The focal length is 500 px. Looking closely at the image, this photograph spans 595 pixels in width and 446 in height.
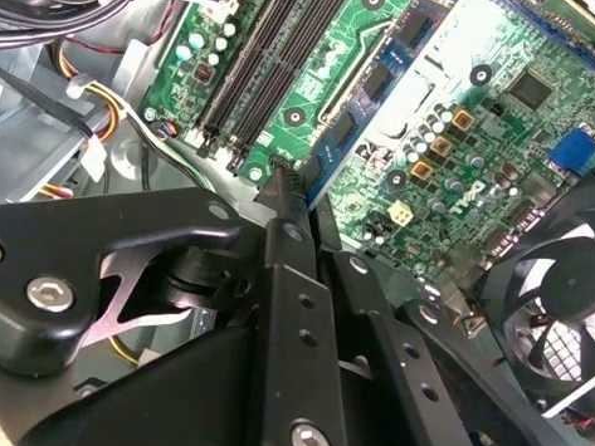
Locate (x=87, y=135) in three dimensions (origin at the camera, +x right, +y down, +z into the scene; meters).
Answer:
(-0.100, -0.042, 0.230)

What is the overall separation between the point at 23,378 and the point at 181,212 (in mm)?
50

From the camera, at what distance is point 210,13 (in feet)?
0.794

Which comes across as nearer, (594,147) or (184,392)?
(184,392)

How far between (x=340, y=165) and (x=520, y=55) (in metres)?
0.183

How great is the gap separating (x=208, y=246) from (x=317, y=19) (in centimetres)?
19.1

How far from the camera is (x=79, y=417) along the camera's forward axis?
0.060m

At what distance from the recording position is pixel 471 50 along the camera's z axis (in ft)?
0.917

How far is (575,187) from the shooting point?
265mm

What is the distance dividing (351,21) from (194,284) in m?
0.204

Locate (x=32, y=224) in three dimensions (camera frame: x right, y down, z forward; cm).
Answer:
(-4.6, 0.0, 8.2)

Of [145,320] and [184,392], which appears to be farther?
[145,320]

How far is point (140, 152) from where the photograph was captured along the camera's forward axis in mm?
310

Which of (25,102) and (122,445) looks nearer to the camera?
(122,445)

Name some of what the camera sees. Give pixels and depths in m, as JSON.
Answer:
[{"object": "thin blue-green memory stick", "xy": [321, 177], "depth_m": 0.159}]

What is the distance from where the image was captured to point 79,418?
60 millimetres

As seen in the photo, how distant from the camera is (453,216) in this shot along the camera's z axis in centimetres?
33.1

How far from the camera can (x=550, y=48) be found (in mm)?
281
